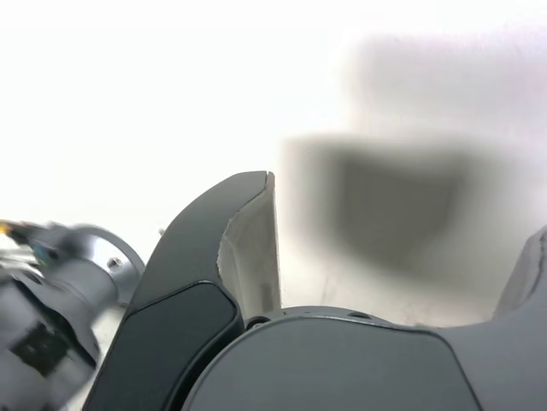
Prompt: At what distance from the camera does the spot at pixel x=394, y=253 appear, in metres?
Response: 0.249 metres.

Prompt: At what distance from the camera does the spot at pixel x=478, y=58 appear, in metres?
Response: 0.175 metres.

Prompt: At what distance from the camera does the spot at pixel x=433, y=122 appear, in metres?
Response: 0.197 metres.

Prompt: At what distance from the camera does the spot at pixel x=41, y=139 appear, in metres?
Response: 0.289 metres.

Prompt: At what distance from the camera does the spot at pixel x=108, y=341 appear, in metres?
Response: 0.432 metres.

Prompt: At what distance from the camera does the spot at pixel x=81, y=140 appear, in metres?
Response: 0.278 metres.

